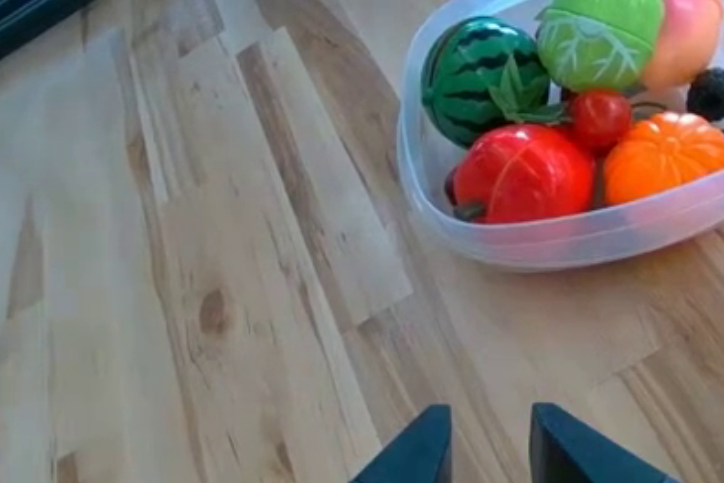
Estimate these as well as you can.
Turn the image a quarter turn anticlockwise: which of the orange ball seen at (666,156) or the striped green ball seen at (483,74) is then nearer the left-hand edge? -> The striped green ball
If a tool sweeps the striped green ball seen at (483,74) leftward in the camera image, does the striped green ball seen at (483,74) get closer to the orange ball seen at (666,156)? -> No
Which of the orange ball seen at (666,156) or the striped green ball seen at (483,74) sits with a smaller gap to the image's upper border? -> The striped green ball
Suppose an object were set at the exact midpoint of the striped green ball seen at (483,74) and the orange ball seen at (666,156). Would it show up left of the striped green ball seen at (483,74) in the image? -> No
